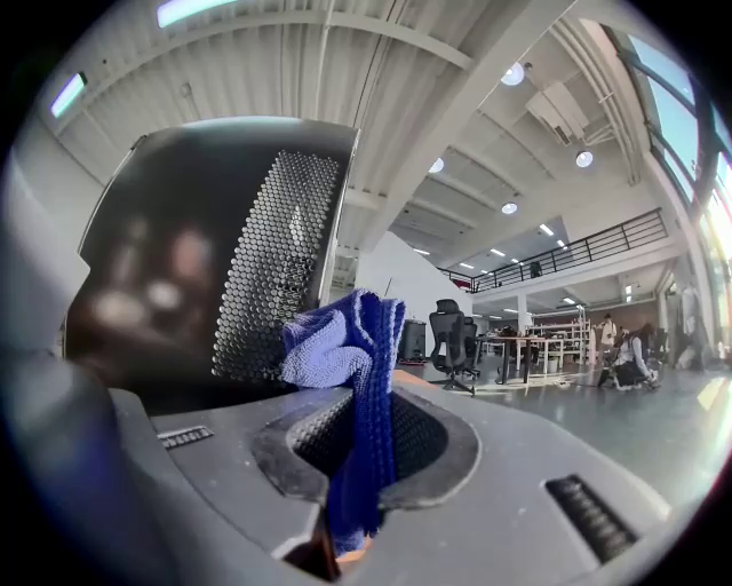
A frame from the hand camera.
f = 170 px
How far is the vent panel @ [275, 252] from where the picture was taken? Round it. Approximately 4 in.
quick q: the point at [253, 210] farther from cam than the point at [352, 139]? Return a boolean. False
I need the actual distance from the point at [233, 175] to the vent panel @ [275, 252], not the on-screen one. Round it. About 4 in apart.
